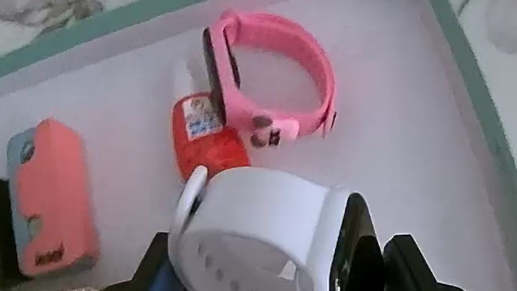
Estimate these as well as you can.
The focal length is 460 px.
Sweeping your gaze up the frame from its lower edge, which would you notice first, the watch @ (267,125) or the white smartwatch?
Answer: The white smartwatch
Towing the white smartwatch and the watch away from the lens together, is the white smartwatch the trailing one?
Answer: Yes
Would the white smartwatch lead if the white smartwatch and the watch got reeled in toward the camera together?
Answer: Yes
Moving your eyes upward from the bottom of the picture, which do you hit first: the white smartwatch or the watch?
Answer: The white smartwatch
